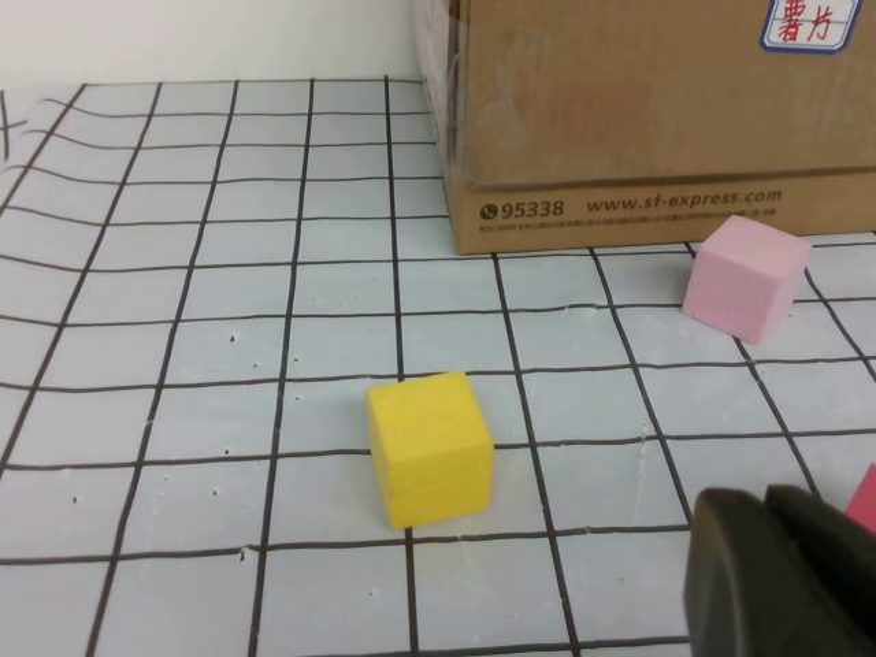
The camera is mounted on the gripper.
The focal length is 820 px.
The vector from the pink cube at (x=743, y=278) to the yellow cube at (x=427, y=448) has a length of 16 centimetres.
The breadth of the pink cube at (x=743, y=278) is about 5 centimetres.
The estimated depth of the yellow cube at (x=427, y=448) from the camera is 26 centimetres.
